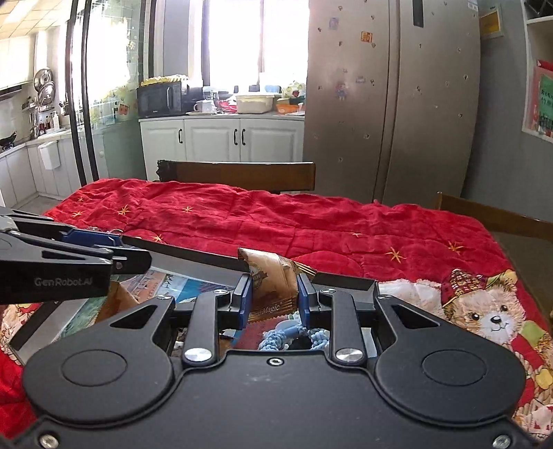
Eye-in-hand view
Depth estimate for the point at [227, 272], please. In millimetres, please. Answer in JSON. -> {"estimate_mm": 272}
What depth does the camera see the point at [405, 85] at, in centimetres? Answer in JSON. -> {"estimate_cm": 99.2}
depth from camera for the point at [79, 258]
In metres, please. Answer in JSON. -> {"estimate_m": 0.103}
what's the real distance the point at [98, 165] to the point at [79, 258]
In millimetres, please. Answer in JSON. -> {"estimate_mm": 2019}
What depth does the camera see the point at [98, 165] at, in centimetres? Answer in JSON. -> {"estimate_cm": 161.8}
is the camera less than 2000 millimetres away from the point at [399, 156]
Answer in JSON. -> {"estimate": true}
